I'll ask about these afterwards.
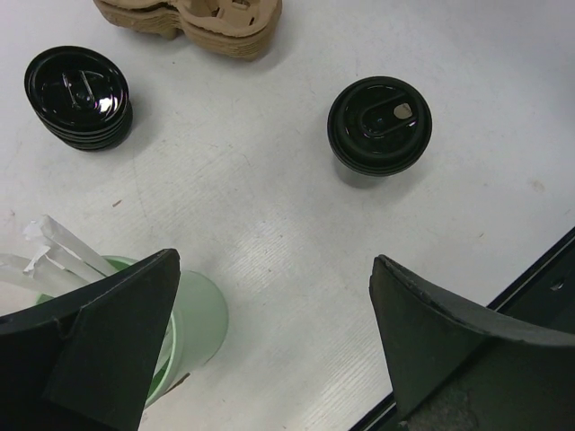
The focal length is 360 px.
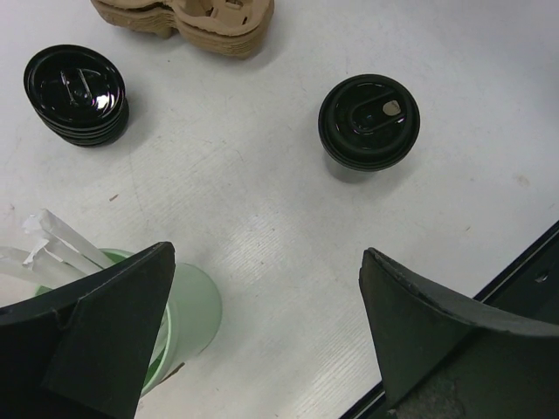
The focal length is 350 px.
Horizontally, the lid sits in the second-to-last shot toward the right.
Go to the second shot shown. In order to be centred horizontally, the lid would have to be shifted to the left.
